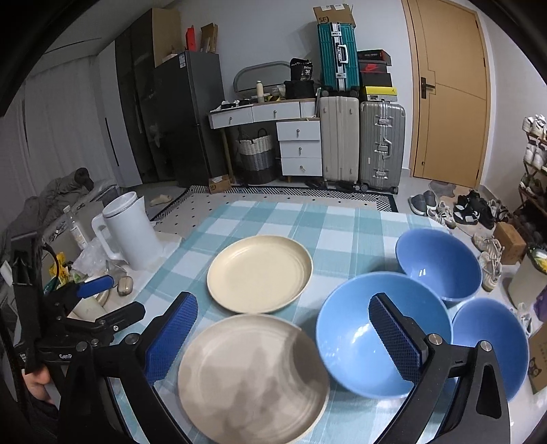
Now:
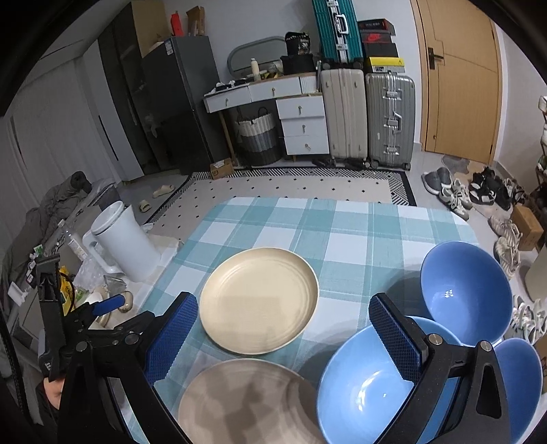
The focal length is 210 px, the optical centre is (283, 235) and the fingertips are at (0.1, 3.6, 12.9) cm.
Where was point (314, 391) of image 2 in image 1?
[311, 341]
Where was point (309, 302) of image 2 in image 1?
[303, 277]
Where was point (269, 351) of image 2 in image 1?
[269, 310]
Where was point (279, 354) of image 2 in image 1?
[277, 314]
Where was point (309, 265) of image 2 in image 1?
[306, 249]
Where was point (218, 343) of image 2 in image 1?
[222, 305]
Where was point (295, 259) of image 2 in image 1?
[294, 244]
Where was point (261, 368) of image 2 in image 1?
[261, 323]
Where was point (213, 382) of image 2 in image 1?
[215, 339]
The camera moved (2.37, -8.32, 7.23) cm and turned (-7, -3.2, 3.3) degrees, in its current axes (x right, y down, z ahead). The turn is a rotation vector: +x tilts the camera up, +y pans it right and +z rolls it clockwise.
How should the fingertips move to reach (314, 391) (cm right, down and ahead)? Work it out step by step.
Match in image 1: (311, 341)
Lens distortion: too large to triangulate
Depth by eye ≈ 21.4 cm
Right of the camera ≈ 4.0 cm
Down from the camera ≈ 20.2 cm
From the fingertips = (right, down, depth) − fingertips = (4.0, 20.2, 21.4) − (0.1, 3.6, 12.9) = (3.9, 16.6, 8.5) cm
Between the fingers? no
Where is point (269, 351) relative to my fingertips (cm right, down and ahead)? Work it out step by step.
Match in image 1: (269, 310)
Lens distortion: too large to triangulate
Depth by eye ≈ 27.3 cm
Right of the camera ≈ -2.0 cm
Down from the camera ≈ 16.9 cm
From the fingertips = (right, down, depth) − fingertips = (-2.0, 16.9, 27.3) − (0.1, 3.6, 12.9) = (-2.1, 13.3, 14.4) cm
Between the fingers? no
